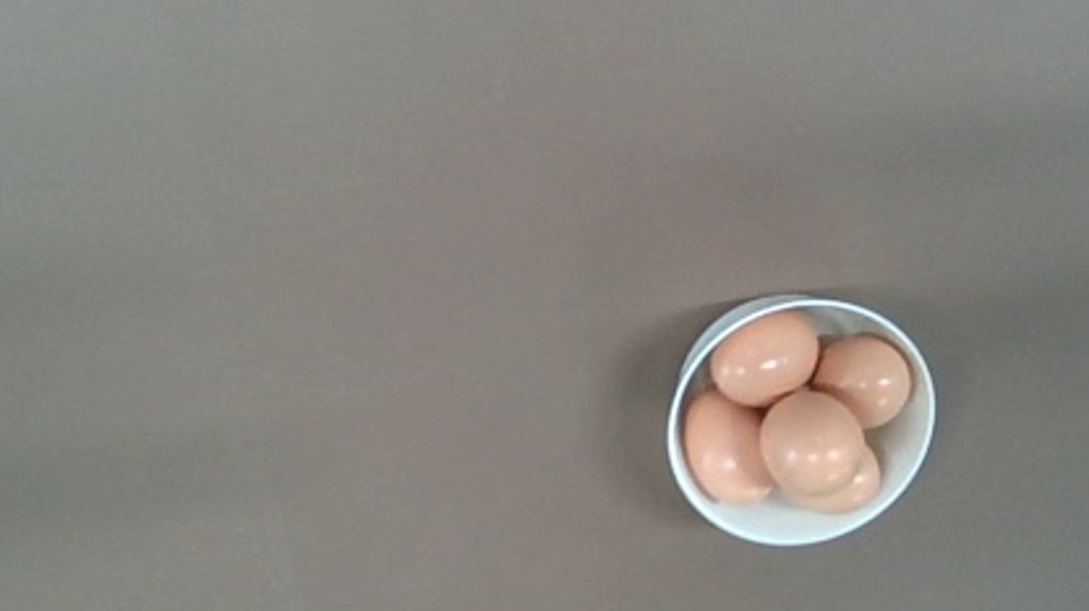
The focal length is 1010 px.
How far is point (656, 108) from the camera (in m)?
0.441
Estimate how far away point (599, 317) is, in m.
0.472
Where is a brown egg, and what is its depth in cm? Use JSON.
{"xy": [766, 359], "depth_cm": 43.8}
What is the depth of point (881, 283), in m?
0.473
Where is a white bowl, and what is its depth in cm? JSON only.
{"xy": [902, 442], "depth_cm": 46.4}
